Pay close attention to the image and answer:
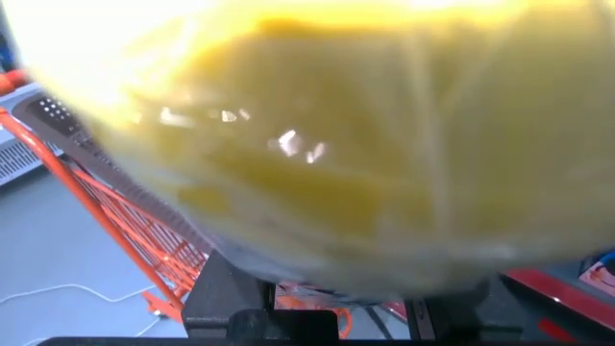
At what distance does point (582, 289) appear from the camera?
1.779ft

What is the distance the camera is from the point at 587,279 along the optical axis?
0.542 meters

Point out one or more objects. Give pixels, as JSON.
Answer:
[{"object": "glossy yellow snack bag", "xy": [365, 144]}]

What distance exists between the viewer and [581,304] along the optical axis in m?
0.537
